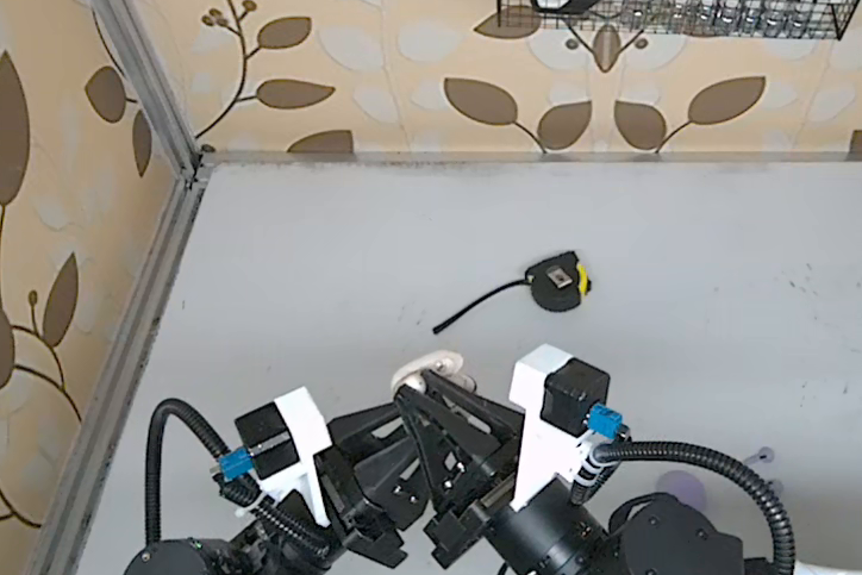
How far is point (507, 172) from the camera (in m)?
1.22
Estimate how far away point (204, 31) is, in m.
1.11
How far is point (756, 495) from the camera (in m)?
0.40
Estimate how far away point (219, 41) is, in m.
1.11
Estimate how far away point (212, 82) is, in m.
1.17
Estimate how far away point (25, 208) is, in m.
0.90
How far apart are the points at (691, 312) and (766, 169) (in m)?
0.27
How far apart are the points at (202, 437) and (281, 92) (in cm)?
75.2
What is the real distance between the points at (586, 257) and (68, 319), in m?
0.61
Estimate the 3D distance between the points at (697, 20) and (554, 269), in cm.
34.4
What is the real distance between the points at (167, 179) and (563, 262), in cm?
60.9
